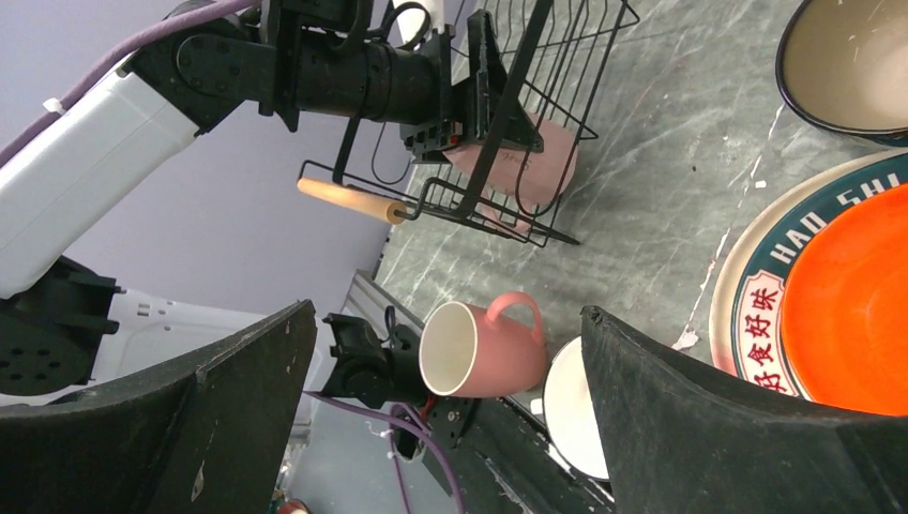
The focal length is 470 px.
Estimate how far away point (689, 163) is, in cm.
38.7
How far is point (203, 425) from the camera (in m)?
0.087
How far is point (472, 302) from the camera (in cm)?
55.9
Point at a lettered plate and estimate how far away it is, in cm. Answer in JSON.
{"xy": [745, 337], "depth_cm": 29.3}
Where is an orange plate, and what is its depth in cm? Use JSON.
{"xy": [846, 288], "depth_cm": 25.7}
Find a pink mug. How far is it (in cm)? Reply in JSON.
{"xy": [483, 359], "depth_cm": 38.4}
